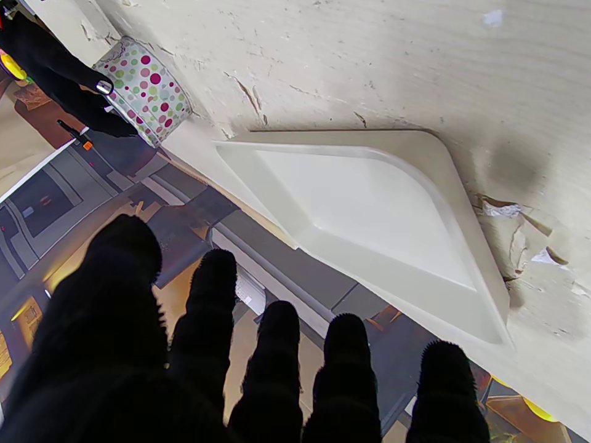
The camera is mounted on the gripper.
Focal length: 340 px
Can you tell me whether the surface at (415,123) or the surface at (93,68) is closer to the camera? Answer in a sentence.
The closer one is the surface at (415,123).
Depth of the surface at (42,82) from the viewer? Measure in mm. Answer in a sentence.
It's 372mm away.
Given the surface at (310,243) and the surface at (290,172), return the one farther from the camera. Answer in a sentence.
My answer is the surface at (310,243).
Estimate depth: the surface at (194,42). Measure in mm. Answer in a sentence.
The camera is 322mm from the surface at (194,42).
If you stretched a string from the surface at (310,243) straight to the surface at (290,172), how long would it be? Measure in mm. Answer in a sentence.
That's roughly 130mm.
